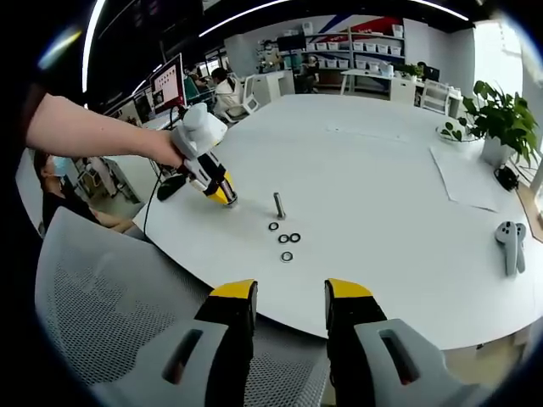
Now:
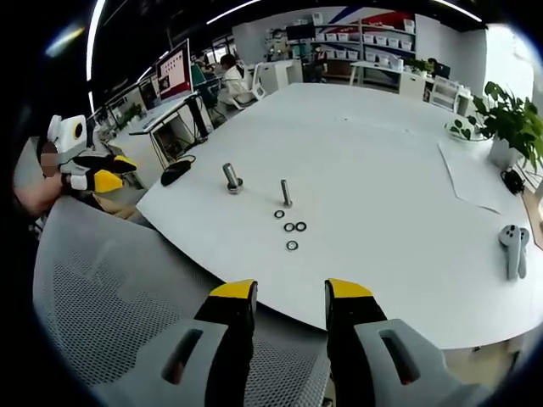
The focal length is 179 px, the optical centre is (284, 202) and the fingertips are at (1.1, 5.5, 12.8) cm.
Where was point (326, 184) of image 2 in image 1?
[319, 194]
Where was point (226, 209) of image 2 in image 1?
[221, 222]
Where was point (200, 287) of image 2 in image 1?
[197, 298]
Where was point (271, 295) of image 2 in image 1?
[269, 304]
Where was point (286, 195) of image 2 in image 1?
[279, 207]
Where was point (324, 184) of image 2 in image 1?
[317, 194]
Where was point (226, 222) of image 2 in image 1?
[222, 235]
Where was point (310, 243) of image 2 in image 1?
[304, 253]
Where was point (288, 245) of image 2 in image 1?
[283, 256]
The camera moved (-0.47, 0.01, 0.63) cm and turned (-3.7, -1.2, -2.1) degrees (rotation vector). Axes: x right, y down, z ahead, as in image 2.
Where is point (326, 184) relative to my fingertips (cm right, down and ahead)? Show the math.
Same point in image 1: (319, 194)
Lens distortion: small
Corrected for the turn = (319, 194) rotated by (3.7, 1.2, 2.1) degrees = (324, 184)
Disparity in x = 324 - 326 = -2 px, too small to triangulate
Depth by eye ≈ 35.7 cm
Right of the camera ≈ 8.6 cm
Down from the camera ≈ -3.7 cm
From the fingertips = (right, down, depth) - fingertips = (8.6, -3.7, 35.7) - (1.1, 5.5, 12.8) = (7.5, -9.2, 22.9) cm
Is that point where the fingertips would close? no
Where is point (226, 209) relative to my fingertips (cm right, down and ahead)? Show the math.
Same point in image 1: (221, 222)
Lens distortion: small
Corrected for the turn = (221, 222) rotated by (3.7, 1.2, 2.1) degrees = (225, 208)
Disparity in x = 225 - 226 = -1 px, too small to triangulate
Depth by eye ≈ 35.5 cm
Right of the camera ≈ -11.8 cm
Down from the camera ≈ 1.3 cm
From the fingertips = (right, down, depth) - fingertips = (-11.8, 1.3, 35.5) - (1.1, 5.5, 12.8) = (-12.9, -4.2, 22.7) cm
Is that point where the fingertips would close? no
